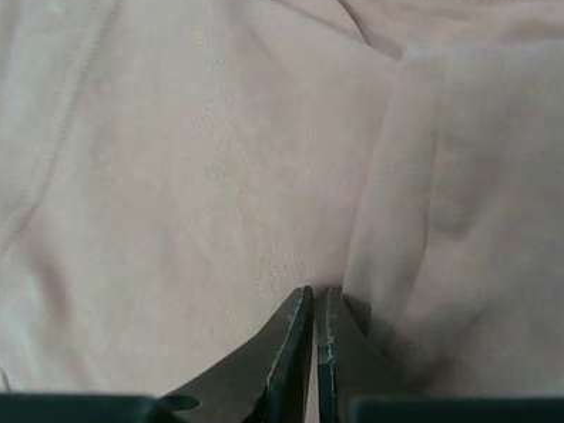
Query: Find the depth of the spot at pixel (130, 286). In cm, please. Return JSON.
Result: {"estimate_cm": 19.0}
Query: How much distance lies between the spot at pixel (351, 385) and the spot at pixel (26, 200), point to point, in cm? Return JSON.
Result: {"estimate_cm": 16.7}
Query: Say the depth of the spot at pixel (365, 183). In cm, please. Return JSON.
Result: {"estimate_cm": 14.6}
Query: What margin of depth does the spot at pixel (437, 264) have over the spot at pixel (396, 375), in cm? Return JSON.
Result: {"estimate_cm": 4.5}
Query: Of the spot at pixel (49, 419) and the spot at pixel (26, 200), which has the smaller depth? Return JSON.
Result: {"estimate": "spot at pixel (49, 419)"}
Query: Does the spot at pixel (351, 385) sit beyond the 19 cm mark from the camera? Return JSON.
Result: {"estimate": false}
